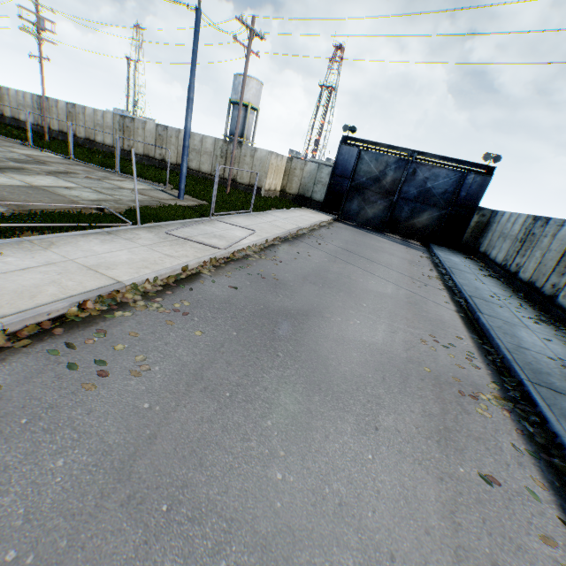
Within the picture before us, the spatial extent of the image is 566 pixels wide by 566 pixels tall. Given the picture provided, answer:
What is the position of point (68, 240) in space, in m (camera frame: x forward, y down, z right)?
(6.59, -0.98, -4.99)

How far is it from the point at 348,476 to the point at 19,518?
292 cm

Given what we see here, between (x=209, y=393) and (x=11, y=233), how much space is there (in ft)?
20.8

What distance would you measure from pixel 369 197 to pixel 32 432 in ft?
78.5

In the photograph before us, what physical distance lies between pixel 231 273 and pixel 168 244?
6.68 ft

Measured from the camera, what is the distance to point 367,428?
380 centimetres

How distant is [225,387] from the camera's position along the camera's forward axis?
387 centimetres

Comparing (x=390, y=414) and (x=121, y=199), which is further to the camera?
(x=121, y=199)

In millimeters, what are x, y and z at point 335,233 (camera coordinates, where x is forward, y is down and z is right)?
(17406, -3073, 3236)

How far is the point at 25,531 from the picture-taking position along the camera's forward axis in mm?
2117

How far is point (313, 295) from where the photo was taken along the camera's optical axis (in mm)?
7539

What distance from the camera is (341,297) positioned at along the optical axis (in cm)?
789

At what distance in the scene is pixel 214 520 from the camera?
245cm

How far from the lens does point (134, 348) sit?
4.14 metres

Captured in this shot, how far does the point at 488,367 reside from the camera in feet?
20.2

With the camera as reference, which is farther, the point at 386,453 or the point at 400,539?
the point at 386,453

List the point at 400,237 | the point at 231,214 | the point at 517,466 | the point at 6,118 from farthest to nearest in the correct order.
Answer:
the point at 6,118
the point at 400,237
the point at 231,214
the point at 517,466

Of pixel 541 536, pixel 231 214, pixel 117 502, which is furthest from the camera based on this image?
pixel 231 214

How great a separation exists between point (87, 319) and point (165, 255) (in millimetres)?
2987

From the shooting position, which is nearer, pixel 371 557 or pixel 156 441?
pixel 371 557

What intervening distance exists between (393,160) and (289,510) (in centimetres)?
2385

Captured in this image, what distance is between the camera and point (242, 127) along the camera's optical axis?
40.2 meters

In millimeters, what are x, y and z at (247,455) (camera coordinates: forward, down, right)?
(3064, 1863, -388)
